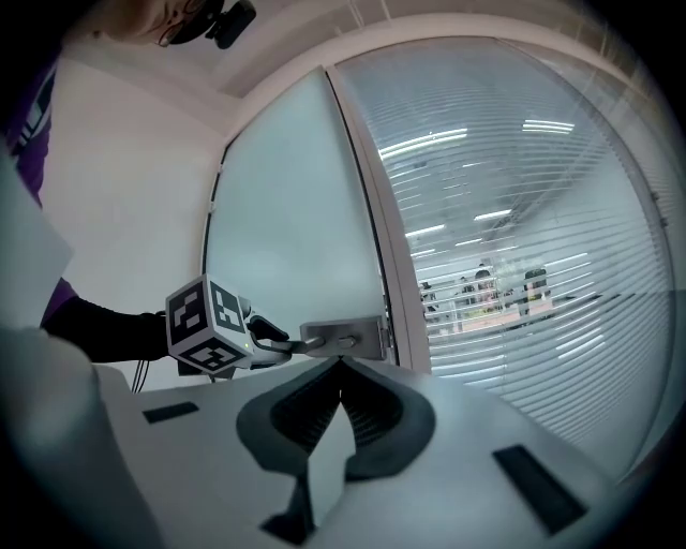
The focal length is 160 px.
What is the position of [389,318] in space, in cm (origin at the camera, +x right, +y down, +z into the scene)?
(9.2, 8.4, 31.0)

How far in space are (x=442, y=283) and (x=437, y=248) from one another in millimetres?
68

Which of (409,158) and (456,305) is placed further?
(409,158)

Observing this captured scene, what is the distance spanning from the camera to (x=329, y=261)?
40.0 centimetres

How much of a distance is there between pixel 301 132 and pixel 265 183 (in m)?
0.265

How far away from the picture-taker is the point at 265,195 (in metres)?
0.549

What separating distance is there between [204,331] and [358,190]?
419mm

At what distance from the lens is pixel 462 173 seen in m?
0.266

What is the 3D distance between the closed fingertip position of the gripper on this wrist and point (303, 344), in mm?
197

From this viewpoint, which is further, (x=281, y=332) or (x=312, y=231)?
(x=312, y=231)

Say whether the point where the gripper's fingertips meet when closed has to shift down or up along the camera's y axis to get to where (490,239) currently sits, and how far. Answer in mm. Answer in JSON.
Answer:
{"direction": "up", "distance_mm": 123}

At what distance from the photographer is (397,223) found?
306 millimetres

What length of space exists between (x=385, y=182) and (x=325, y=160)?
0.253m

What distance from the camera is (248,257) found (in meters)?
0.544

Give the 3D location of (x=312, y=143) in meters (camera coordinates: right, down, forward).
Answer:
(-0.113, -0.487, 0.487)

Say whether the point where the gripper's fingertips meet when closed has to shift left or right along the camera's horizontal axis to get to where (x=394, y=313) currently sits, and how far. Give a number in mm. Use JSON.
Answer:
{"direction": "right", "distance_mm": 104}

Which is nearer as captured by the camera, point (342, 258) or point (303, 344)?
point (303, 344)

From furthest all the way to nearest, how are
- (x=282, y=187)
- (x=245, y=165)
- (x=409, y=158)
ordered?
(x=245, y=165), (x=282, y=187), (x=409, y=158)

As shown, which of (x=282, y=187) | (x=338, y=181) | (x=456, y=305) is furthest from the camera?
(x=282, y=187)

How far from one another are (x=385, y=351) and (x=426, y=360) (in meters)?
0.077

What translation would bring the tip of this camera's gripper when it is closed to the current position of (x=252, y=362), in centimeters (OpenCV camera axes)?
(-12.0, 6.8, 8.7)

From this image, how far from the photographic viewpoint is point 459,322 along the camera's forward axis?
0.254m

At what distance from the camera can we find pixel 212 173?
798 millimetres

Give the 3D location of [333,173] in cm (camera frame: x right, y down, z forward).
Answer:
(-2.8, -30.4, 42.7)

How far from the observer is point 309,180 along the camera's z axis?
1.519 feet

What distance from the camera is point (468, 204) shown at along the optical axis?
10.22 inches

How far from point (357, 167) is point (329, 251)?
24.6 centimetres
